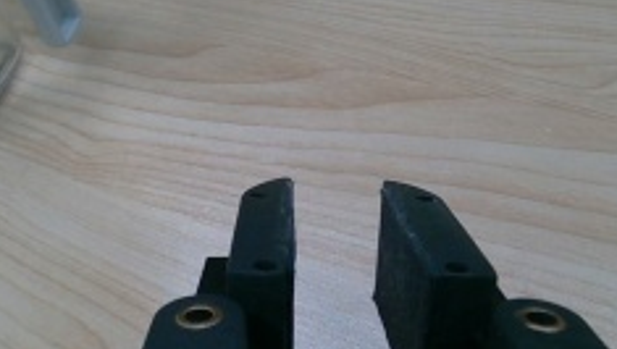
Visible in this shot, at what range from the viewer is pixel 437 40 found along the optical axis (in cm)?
22.8

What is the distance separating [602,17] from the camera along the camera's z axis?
23.0 centimetres

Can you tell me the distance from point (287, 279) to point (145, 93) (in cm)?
16.5

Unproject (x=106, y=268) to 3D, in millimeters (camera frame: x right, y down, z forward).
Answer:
(-59, 28, 162)

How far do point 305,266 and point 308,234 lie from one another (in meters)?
0.011

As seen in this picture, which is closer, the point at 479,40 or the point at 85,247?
the point at 85,247

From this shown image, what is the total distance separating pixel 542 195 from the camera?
0.168 m

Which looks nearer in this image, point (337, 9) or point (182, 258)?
point (182, 258)

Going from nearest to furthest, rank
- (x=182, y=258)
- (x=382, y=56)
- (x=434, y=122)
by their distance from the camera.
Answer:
(x=182, y=258) → (x=434, y=122) → (x=382, y=56)

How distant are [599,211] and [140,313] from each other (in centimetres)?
13.1

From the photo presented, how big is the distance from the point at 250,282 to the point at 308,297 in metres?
0.079

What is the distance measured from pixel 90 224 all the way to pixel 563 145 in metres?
0.150

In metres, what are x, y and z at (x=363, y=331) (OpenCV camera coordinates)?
(0.014, 0.040, 0.141)

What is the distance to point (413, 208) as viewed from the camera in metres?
0.093

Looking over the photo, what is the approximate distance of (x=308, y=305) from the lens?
14.8 centimetres

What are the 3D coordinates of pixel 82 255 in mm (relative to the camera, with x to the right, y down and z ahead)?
(-67, 24, 166)

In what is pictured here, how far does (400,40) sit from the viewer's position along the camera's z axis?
9.07 inches

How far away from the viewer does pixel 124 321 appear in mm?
149

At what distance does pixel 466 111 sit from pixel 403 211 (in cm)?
11.5

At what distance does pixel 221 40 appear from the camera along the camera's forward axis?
243mm

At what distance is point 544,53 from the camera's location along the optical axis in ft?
0.710

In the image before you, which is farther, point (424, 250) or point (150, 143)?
point (150, 143)

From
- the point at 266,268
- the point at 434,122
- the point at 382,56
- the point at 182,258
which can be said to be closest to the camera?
the point at 266,268
